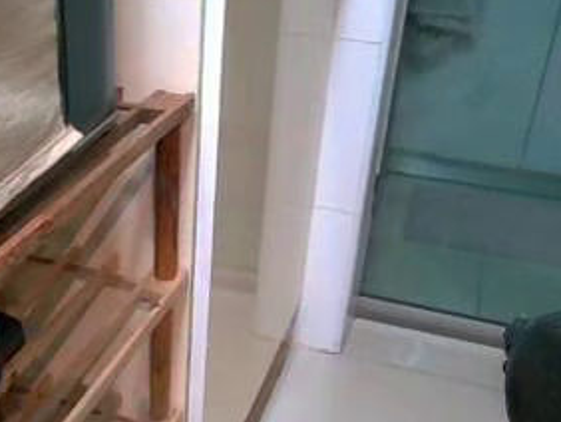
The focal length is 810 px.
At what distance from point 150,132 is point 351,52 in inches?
23.28

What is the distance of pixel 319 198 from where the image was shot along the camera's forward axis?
1.279 m

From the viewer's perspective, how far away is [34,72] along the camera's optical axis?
0.473 meters

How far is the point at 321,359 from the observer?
4.488 feet

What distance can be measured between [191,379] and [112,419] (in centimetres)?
11.4

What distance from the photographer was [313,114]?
3.719ft

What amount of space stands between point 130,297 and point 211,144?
167 millimetres

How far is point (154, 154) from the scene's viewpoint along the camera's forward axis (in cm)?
72.6

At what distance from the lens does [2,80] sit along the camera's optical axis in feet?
1.438

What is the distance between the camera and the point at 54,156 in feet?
1.652

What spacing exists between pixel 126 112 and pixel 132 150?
0.094 meters

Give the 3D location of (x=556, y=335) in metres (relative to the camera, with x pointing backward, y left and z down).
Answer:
(-0.093, -0.030, 0.014)

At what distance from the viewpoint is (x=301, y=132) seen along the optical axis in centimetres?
107.3

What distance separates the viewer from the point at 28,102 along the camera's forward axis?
471 mm

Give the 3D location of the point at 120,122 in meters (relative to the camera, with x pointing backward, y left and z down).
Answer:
(-0.654, 0.133, -0.073)

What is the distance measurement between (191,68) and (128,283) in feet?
0.697

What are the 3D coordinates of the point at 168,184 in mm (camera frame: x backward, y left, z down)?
(-741, 106, -25)
